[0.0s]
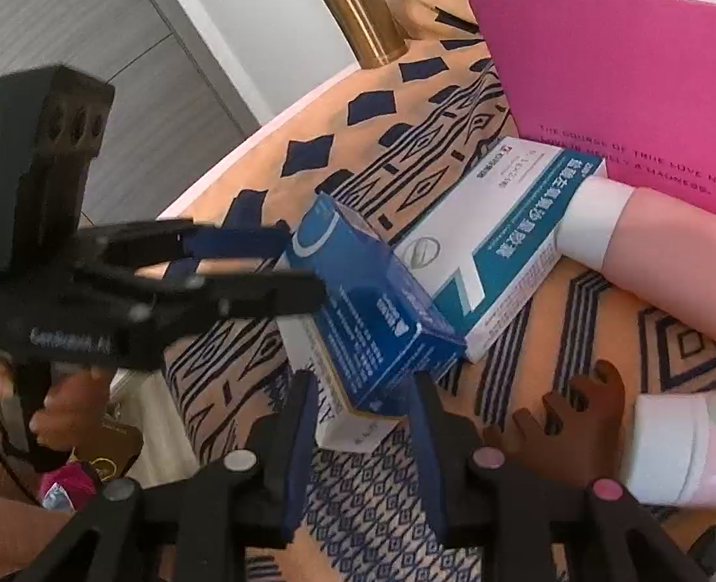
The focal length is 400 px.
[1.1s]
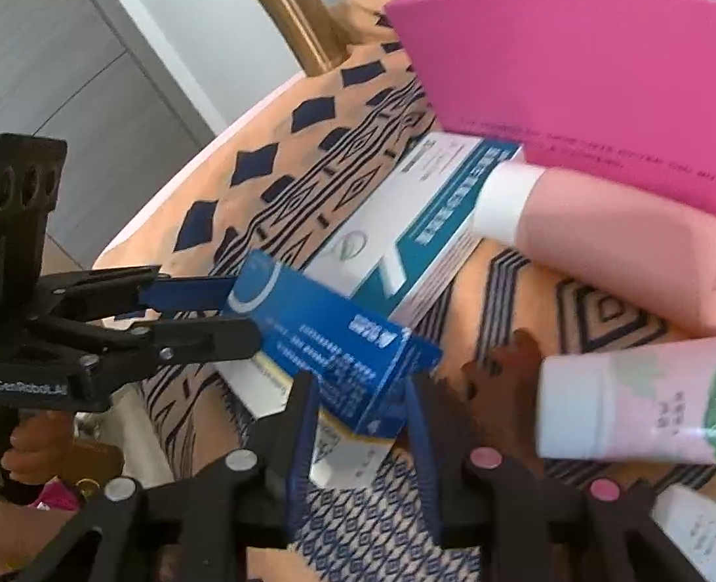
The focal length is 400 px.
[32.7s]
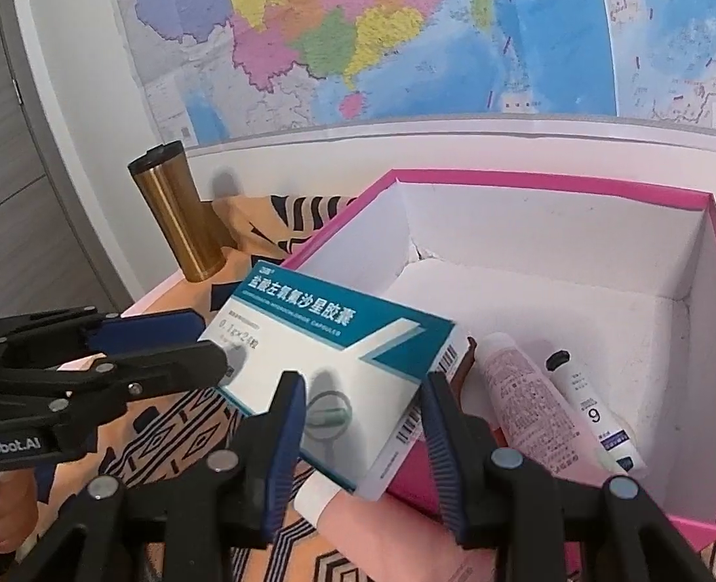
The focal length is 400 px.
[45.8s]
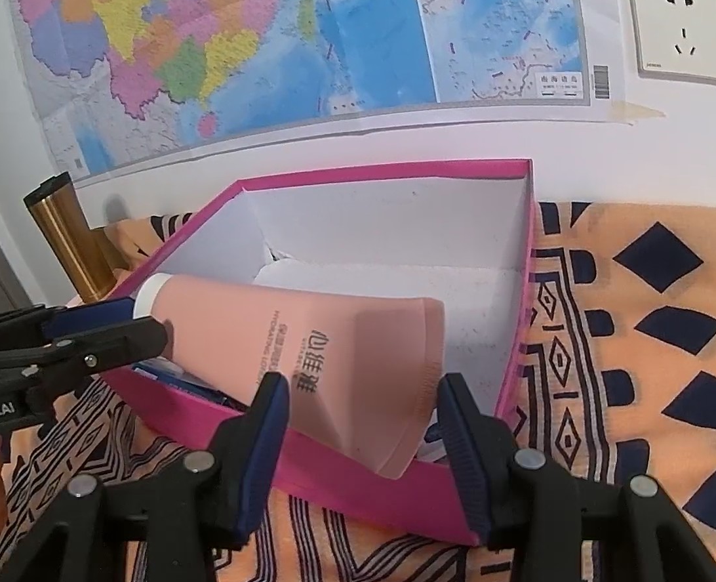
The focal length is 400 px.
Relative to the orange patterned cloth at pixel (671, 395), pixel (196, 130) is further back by 238 millimeters.
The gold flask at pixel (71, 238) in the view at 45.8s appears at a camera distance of 476 millimeters.
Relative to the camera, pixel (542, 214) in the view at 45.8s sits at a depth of 316 millimeters.
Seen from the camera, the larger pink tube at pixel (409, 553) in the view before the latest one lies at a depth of 181 millimeters.
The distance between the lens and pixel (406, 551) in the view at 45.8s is 183 millimeters.
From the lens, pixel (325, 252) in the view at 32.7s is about 325 millimeters away.
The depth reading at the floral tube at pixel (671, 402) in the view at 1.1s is 82 millimeters.
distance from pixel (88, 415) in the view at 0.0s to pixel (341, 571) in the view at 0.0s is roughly 140 millimeters
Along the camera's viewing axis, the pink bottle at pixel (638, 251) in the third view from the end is 122 millimeters out.
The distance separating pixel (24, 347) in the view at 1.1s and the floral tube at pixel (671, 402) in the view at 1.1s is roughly 211 millimeters.
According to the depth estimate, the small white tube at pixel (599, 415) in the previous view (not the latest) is 201 millimeters from the camera.
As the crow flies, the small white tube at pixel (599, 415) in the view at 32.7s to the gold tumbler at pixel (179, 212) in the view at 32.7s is 520 millimeters.
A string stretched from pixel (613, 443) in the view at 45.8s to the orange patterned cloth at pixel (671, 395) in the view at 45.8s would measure 63 millimeters.
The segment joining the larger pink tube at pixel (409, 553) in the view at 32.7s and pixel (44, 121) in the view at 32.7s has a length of 1563 millimeters.
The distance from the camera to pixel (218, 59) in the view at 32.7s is 483 millimeters.
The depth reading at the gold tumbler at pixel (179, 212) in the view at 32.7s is 502 millimeters.
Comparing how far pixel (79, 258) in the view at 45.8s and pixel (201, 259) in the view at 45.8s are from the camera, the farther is pixel (79, 258) in the view at 45.8s.
